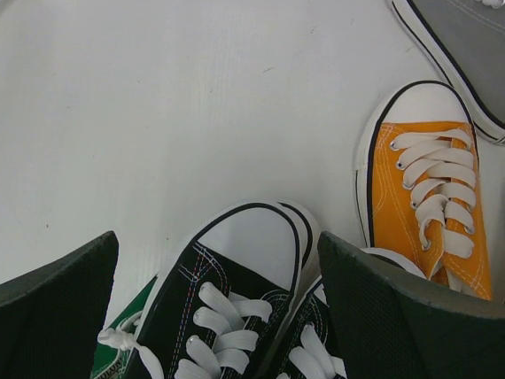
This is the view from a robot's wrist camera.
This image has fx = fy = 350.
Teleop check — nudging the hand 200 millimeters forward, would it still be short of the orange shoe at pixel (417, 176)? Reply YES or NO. NO
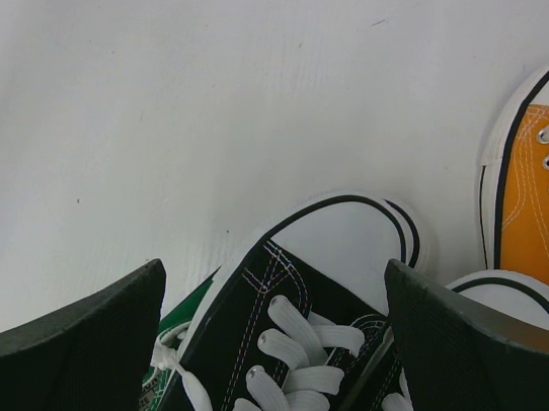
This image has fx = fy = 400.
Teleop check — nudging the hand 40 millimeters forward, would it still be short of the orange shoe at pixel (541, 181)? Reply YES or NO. YES
